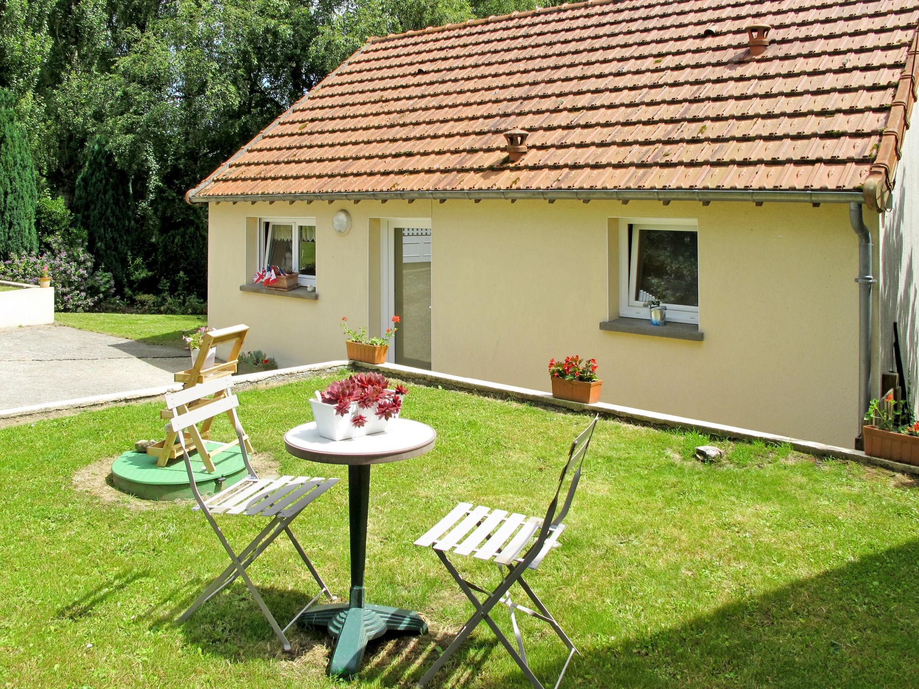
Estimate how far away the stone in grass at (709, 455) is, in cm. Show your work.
Edge pixels: (694, 454), (724, 454)
Actual size ≈ 25.0 cm
Apparent size = 724 − 694 = 30 px
Focal length ≈ 830 px
Depth = focal length × actual size ÷ apparent size = 830 × 25.0 ÷ 30 = 691.7 cm
